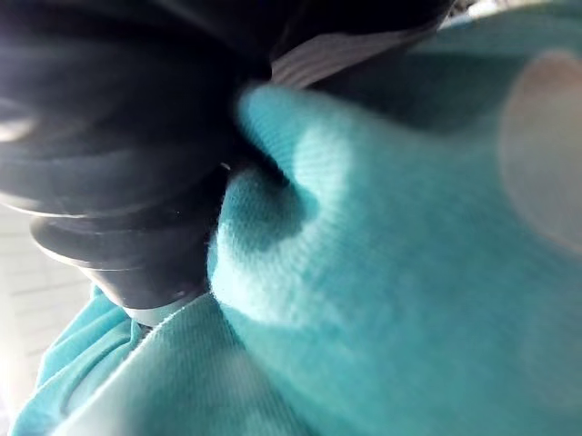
Report the depth value at the teal cloth at pixel x=409, y=228. No need to be exact. Reply in plain English.

Approximately 0.04 metres.

Compute the depth of the spot at x=156, y=391 in camera coordinates. No need to be exact. Reply in plain English.

It's roughly 0.04 metres from the lens.

Report the depth value at the spot at x=568, y=138. No need to be exact. Reply in plain English.

Approximately 0.03 metres.

